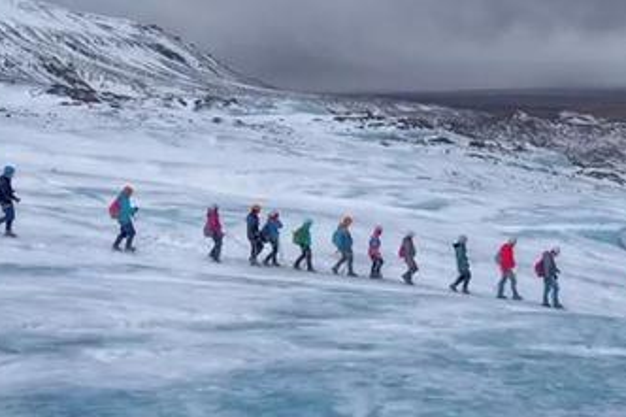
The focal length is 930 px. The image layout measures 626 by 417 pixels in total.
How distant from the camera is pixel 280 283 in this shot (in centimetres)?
2051

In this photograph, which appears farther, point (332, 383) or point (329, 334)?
point (329, 334)

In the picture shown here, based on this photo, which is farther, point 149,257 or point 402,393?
point 149,257

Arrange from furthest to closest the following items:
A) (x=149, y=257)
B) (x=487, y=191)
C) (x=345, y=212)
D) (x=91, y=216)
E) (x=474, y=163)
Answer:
(x=474, y=163) > (x=487, y=191) > (x=345, y=212) > (x=91, y=216) > (x=149, y=257)

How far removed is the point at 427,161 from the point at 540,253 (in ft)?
95.1

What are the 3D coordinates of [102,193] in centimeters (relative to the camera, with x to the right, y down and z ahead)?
(-744, -54, 3282)

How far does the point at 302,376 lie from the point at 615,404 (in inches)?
149

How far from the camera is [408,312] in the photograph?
1834cm

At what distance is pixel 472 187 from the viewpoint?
2091 inches

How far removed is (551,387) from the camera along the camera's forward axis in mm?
12093

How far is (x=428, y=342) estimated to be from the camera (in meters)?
15.0

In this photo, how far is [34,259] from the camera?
19898 millimetres

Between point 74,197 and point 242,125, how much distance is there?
141ft

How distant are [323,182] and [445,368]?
3441 cm

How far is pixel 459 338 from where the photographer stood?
15721mm

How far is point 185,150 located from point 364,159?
12.6 meters

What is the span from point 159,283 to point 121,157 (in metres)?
29.1

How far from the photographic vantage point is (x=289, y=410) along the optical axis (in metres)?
10.1

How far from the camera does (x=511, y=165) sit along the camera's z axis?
7095 centimetres

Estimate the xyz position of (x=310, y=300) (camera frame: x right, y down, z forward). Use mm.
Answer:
(-55, 1818, 18456)

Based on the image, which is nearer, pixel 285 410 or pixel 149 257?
pixel 285 410

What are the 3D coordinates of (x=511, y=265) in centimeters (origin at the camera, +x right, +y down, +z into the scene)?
(500, 141, 2347)

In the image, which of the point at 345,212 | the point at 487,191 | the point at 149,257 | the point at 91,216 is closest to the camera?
the point at 149,257
